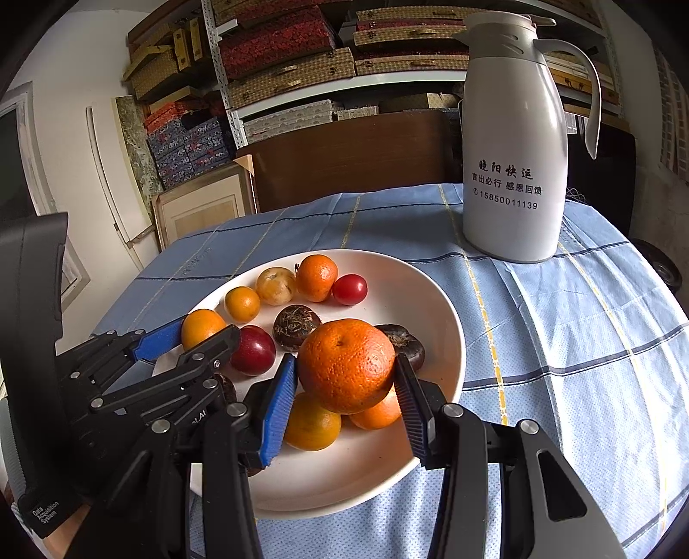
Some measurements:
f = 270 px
Query: If the two objects were actually the same size, which would look bigger in the image, the orange @ column 345, row 360 or the white thermos jug @ column 513, row 115?
Result: The orange
Query: Copying the photo's arrangement of the white thermos jug @ column 513, row 115 and the orange @ column 345, row 360 onto a shelf, which side would the orange @ column 345, row 360 occupy, right or left?
Result: Left
Query: Of the white thermos jug @ column 513, row 115 or the orange @ column 345, row 360, which one would someone be wrong to call the one on the right in this photo?
Result: The orange
Query: Would it be incorrect to say the white thermos jug @ column 513, row 115 sits farther from the lens than the orange @ column 345, row 360?
Result: No
Query: Going from the bottom of the image toward the top, which do you get to later: the orange @ column 345, row 360 or the white thermos jug @ column 513, row 115?
Result: The white thermos jug
